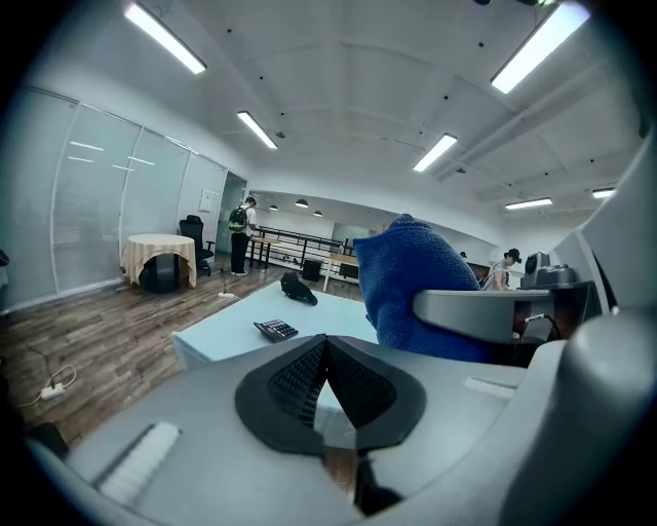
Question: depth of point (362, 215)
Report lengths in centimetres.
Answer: 487.3 centimetres

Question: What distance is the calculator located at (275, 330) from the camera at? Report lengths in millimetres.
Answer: 514 millimetres

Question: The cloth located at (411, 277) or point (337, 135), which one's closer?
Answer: the cloth located at (411, 277)

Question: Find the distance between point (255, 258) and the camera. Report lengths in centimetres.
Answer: 438.5 centimetres

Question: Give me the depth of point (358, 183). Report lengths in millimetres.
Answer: 3651 millimetres

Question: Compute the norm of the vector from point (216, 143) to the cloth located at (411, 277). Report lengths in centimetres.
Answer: 413.6 centimetres

